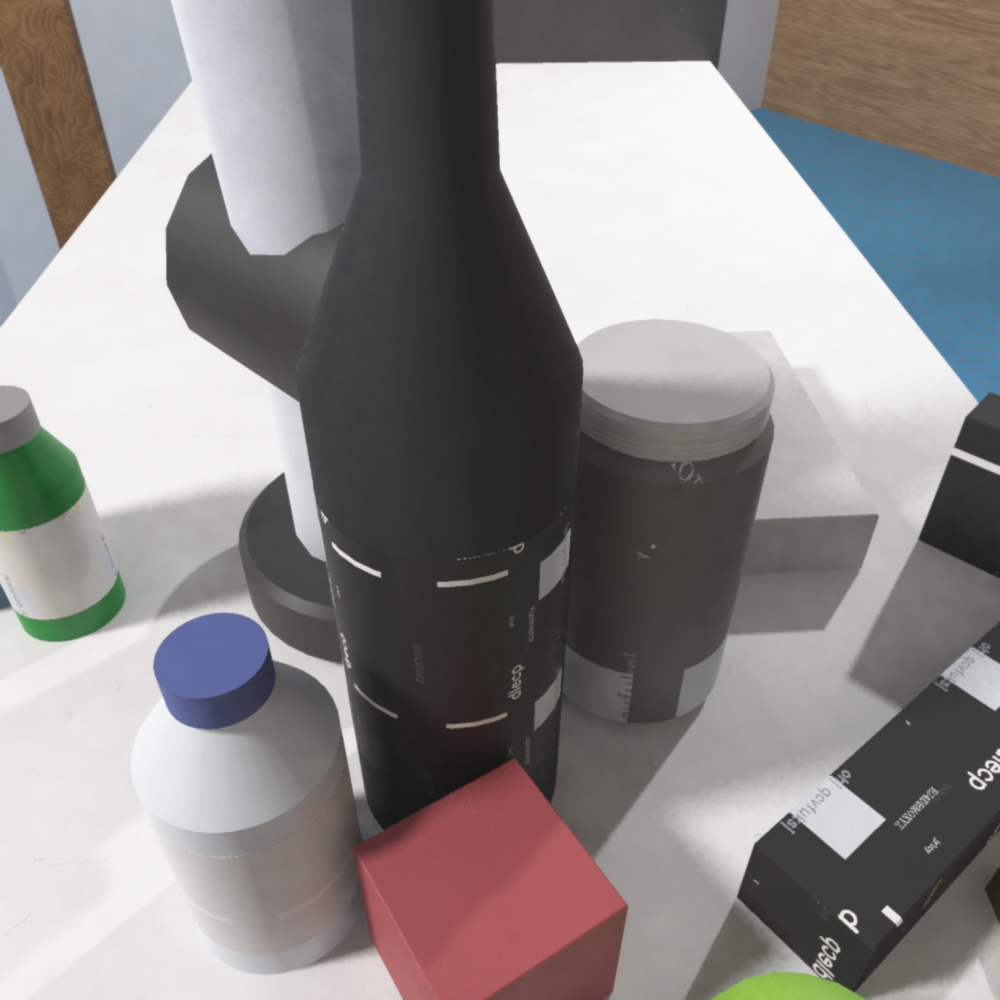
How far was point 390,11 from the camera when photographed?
17.8cm

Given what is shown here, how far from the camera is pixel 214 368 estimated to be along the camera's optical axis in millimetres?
595

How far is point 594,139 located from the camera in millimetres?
934

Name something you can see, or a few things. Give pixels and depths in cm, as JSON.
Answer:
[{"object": "bottle", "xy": [250, 796], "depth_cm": 24.8}]

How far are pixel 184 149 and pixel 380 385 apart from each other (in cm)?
82.2

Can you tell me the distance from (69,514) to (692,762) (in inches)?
10.83

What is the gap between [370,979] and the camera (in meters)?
0.301

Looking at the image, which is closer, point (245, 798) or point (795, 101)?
point (245, 798)

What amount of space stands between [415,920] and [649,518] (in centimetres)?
14.1

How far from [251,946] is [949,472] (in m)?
0.361

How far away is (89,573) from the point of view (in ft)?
1.323

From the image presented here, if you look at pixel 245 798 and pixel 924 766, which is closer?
pixel 245 798

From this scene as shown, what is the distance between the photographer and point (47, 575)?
0.390m

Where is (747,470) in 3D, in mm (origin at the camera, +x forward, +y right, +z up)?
(300, 81, 10)

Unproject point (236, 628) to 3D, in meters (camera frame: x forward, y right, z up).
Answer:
(0.253, -0.073, -0.035)

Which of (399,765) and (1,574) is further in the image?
(1,574)

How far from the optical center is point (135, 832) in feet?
1.122

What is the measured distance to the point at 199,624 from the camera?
25.4 cm
